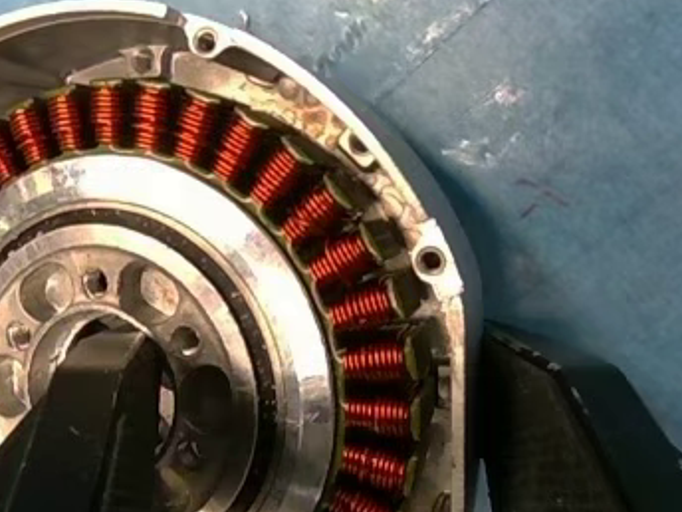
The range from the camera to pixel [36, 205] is 102 millimetres.
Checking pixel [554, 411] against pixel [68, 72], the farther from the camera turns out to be pixel [68, 72].
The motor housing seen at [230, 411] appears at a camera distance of 98 millimetres.
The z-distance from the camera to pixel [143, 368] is 94 millimetres.
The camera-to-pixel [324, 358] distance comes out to 94 millimetres.
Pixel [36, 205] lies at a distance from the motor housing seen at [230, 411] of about 38 millimetres.
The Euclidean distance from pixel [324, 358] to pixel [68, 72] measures 57 millimetres.
